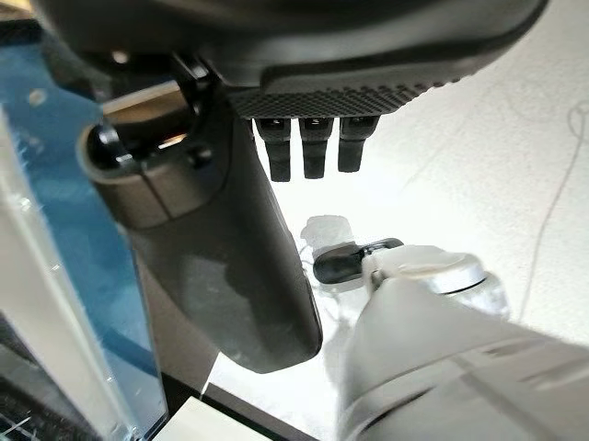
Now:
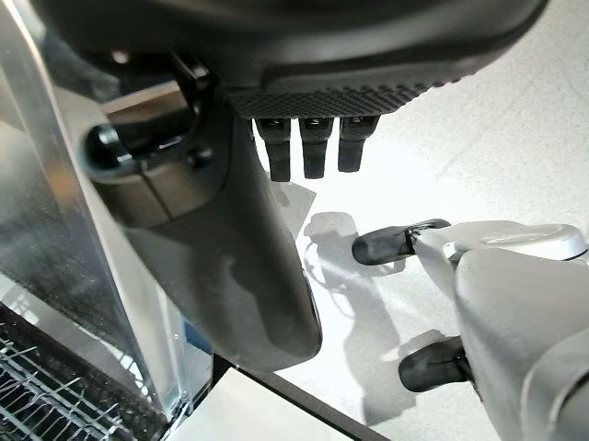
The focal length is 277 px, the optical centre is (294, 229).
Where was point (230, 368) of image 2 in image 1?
[190, 398]
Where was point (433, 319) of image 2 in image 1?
hidden
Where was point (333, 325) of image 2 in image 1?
hidden
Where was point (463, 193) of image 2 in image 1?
[415, 210]
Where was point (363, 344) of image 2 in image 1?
[327, 362]
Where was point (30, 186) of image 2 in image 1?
out of view
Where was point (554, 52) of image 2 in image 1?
[494, 75]
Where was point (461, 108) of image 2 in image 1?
[410, 130]
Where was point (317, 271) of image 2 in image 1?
hidden
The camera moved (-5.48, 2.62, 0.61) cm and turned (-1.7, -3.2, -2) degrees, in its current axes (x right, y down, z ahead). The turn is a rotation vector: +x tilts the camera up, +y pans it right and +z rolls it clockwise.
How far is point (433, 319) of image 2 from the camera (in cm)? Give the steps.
Same point in image 1: hidden, so can't triangulate
Depth by eye ≈ 60.7 cm
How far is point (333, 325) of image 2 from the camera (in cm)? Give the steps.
Same point in image 1: hidden, so can't triangulate
Depth by eye ≈ 64.5 cm
